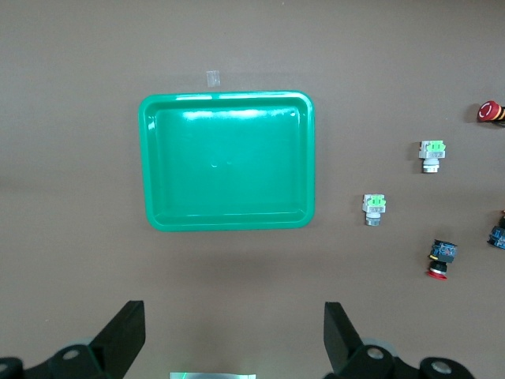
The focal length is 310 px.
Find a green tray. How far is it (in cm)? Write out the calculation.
Location: (229, 96)
Endpoints: (142, 163), (314, 159)
Size in the image = √((314 - 142)² + (163 - 159)²) = 172 px
Real size ≈ 32.7 cm
Distance = focal length · real size / size in the image = 310 · 32.7 / 172 = 58.9 cm
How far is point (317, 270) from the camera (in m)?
0.663
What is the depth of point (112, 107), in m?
0.596
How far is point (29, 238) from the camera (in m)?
0.646
